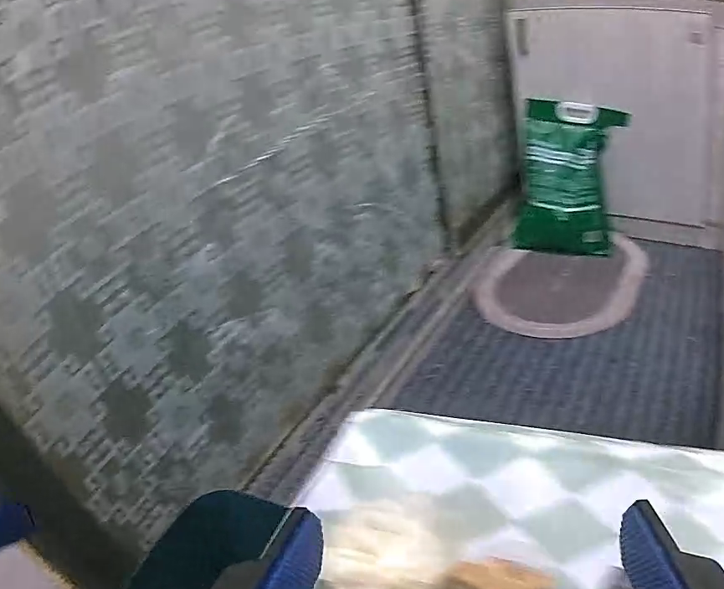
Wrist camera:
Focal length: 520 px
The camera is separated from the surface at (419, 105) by 967 millimetres.
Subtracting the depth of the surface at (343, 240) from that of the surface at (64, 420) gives -370 millimetres.
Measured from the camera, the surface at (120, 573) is 503 millimetres away.
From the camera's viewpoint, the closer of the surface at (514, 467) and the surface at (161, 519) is the surface at (514, 467).
